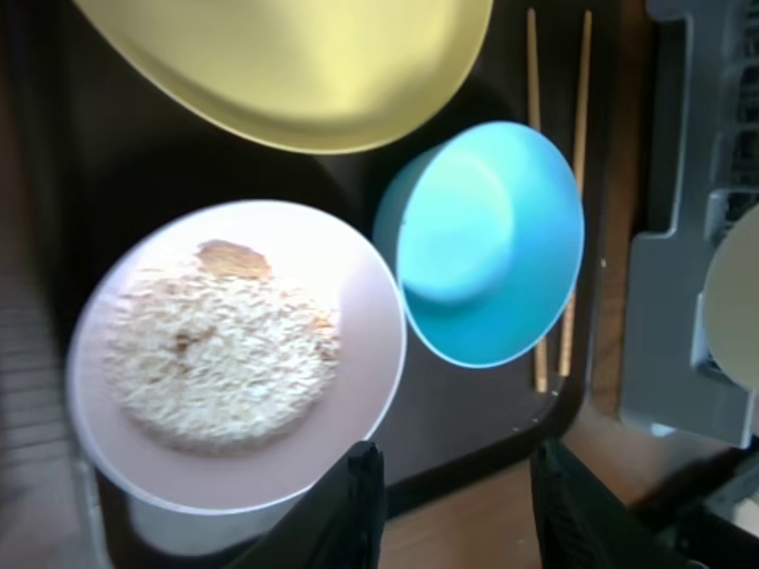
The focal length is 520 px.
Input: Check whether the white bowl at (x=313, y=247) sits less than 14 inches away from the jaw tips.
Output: Yes.
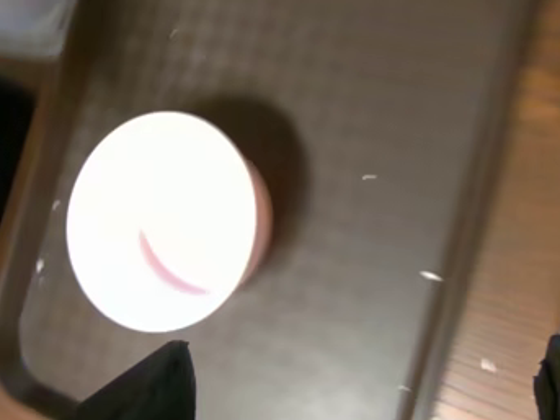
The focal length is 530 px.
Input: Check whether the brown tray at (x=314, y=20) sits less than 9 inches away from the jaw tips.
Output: No.
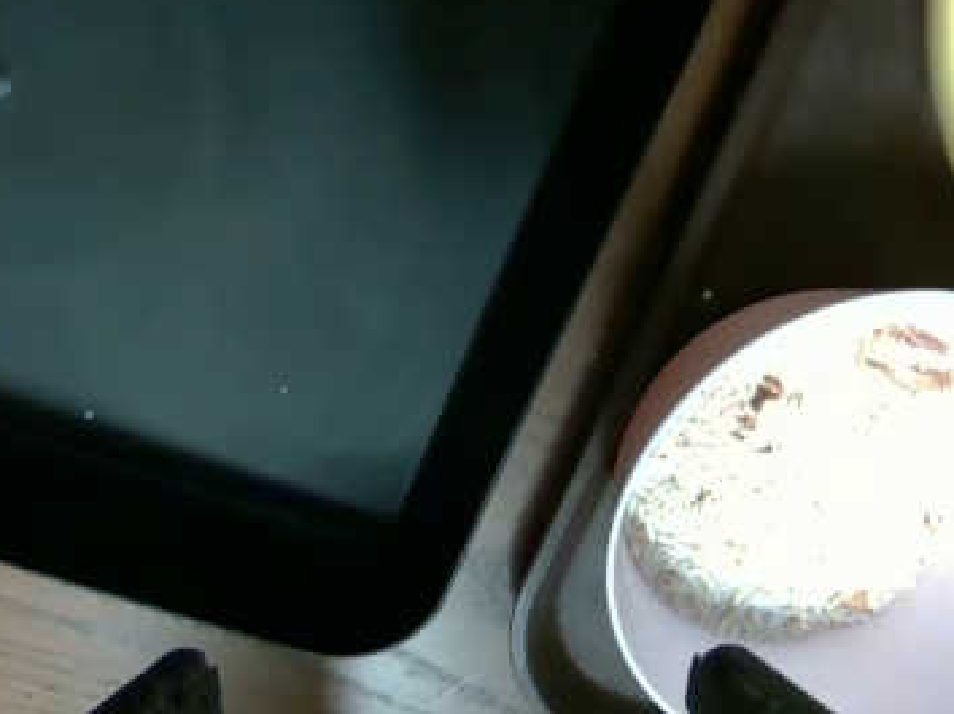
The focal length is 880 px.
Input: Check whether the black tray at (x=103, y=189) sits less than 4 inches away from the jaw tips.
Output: No.
